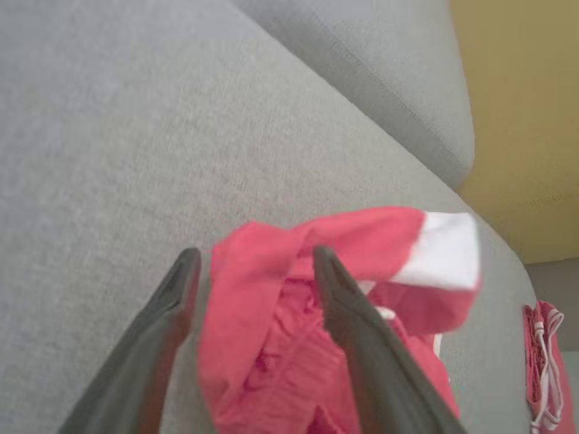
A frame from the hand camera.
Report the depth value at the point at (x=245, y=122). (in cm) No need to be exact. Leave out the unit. 20
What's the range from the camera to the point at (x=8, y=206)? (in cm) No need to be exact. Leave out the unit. 10
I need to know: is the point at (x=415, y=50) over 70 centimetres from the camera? no
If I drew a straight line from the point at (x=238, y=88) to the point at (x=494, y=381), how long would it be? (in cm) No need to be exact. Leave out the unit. 39
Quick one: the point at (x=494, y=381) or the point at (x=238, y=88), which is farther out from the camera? point at (x=494, y=381)
